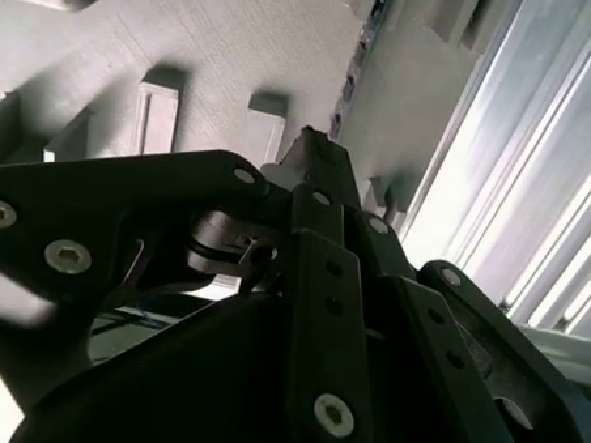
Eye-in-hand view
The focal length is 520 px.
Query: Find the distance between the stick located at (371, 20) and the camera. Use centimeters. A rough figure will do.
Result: Around 19 cm.
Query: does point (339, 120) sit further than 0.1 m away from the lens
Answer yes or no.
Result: yes
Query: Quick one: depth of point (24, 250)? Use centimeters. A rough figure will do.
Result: 7 cm from the camera.
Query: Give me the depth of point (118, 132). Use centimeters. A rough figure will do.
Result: Maybe 24 cm.
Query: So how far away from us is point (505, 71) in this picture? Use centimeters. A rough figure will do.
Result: 23 cm, roughly.
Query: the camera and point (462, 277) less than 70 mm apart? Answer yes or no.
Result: no
